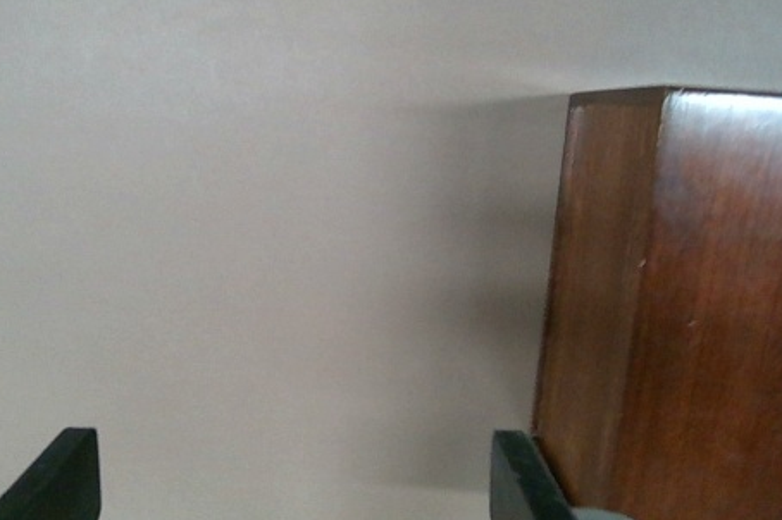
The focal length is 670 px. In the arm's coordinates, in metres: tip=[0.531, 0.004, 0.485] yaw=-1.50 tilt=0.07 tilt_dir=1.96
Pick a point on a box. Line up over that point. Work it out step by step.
Box: pixel (744, 345)
Spot straight below the gripper: (359, 222)
Offset right in the picture ≈ 0.258 m
Offset up in the picture ≈ -0.057 m
Picture right, in the arm's axes = (cos(yaw), sin(yaw)) = (cos(-1.50), sin(-1.50)) = (0.071, -0.997)
Picture up, in the arm's axes = (-sin(yaw), cos(yaw)) = (0.997, 0.071)
Move = offset right × picture right + offset up × picture up = 0.258 × (0.071, -0.997) + (-0.057) × (0.997, 0.071) = (-0.039, -0.261) m
New position = tip + move = (0.531, 0.004) + (-0.039, -0.261) = (0.492, -0.257) m
Distance to move = √((-0.039)² + (-0.261)²) = 0.264 m
Lined up before moving (within 0.02 m)? 0.264 ≥ 0.02, so no
